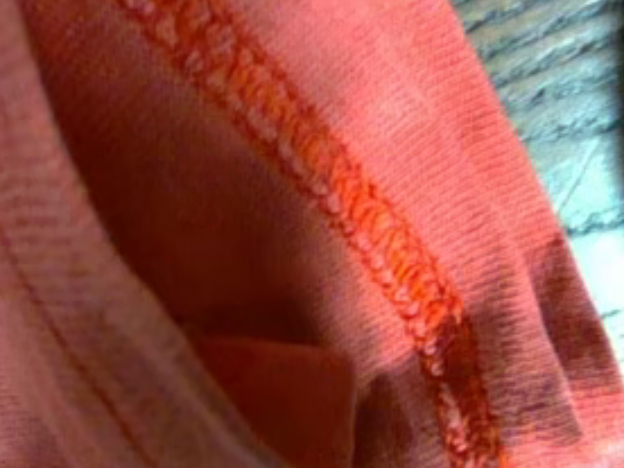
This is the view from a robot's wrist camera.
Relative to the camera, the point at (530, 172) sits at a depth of 3.0 inches.
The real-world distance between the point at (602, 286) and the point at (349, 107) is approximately 1.3 inches.
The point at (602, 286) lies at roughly 3.2 inches from the camera.
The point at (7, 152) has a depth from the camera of 2.6 inches.
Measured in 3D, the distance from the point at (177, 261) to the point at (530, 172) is 1.5 inches.
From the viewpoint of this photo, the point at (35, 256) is 2.8 inches away.
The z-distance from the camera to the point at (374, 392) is 3.3 inches.
